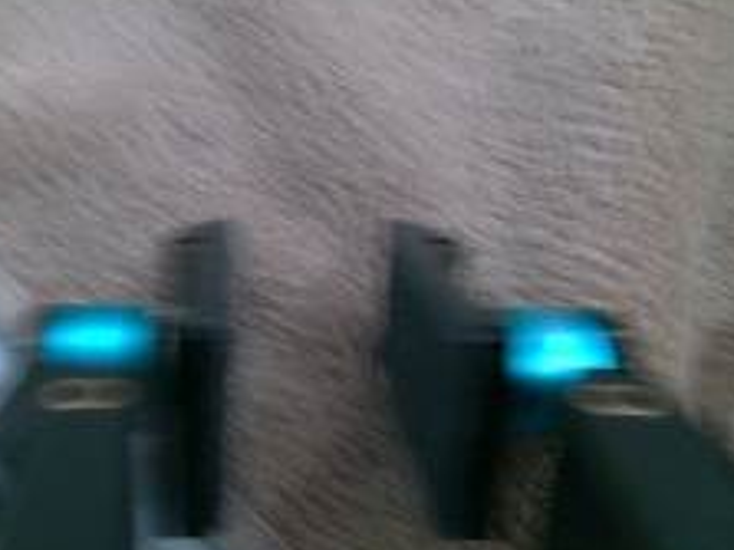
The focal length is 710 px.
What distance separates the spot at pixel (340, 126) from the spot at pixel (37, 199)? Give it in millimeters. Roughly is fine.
51

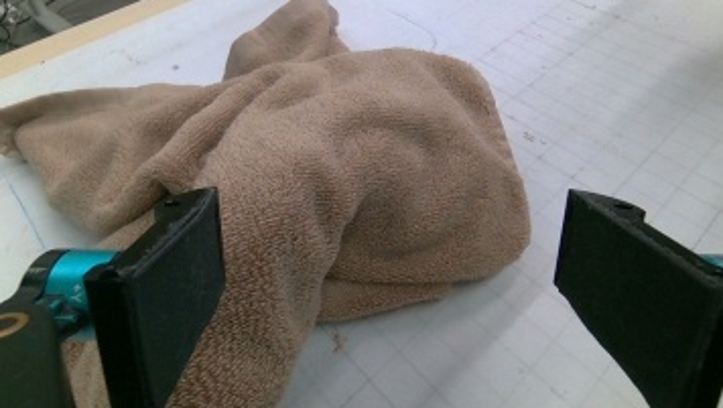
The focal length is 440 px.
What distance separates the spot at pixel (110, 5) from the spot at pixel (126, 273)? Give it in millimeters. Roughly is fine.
1993

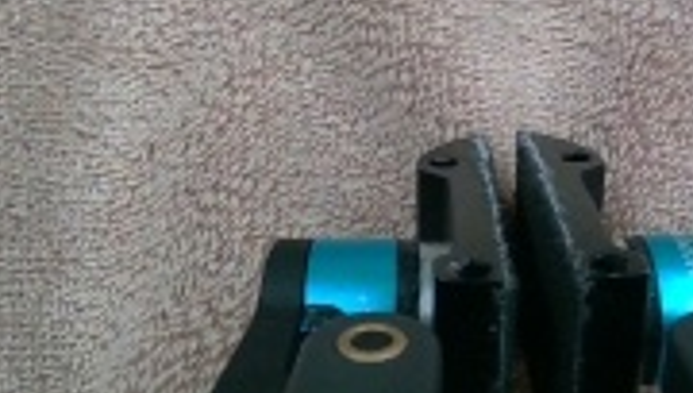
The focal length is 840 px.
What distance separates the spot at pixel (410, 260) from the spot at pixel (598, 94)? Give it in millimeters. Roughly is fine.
64

